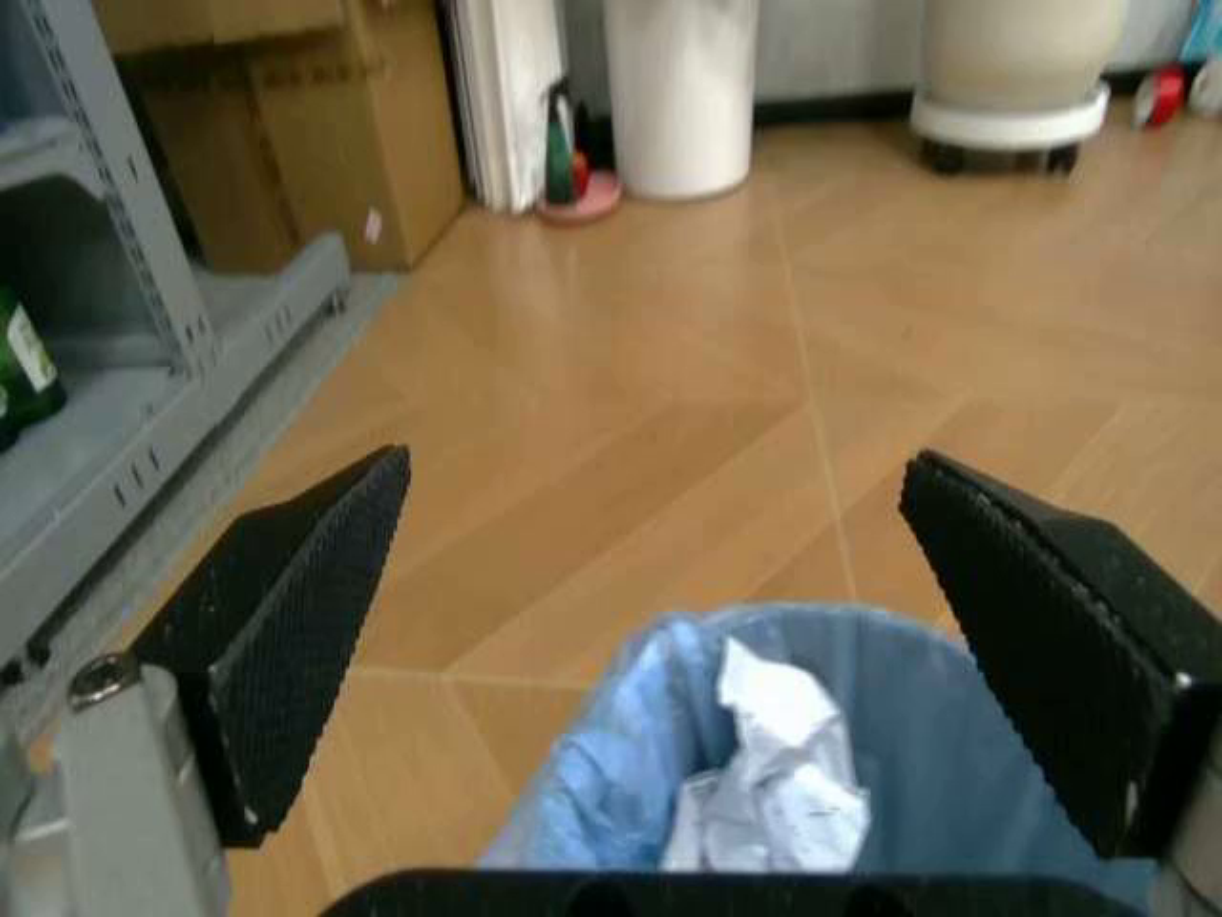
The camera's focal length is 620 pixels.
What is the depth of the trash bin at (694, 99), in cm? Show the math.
Real size ≈ 32.8 cm
Edge pixels: (611, 99), (753, 99)
Size in the image = 753 − 611 = 142 px
Depth = focal length × real size / size in the image = 620 × 32.8 / 142 = 143.2 cm
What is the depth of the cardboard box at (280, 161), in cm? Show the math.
Real size ≈ 57.9 cm
Edge pixels: (181, 191), (449, 112)
Size in the image = √((449 − 181)² + (191 − 112)²) = 279 px
Depth = focal length × real size / size in the image = 620 × 57.9 / 279 = 128.7 cm
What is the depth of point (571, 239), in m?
1.36
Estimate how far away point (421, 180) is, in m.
1.34
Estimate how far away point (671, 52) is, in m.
1.33
